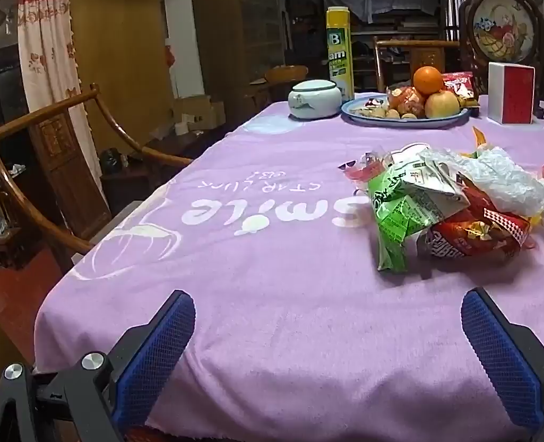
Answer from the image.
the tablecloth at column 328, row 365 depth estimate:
19.9 cm.
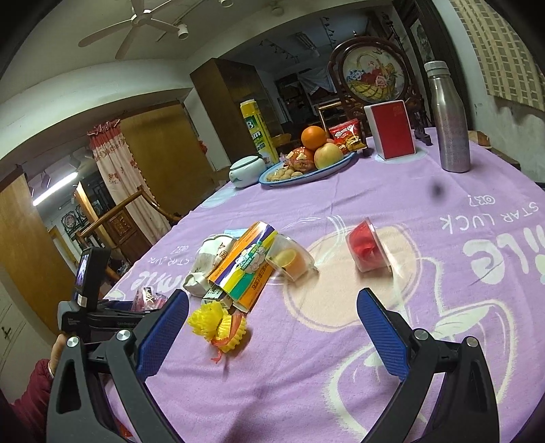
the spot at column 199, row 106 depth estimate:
222.2 cm.
